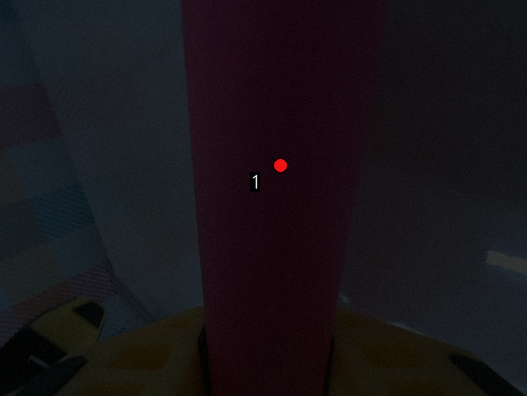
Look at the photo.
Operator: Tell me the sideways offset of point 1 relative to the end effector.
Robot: Right by 0.2 cm.
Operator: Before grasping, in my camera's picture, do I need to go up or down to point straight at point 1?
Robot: Up.
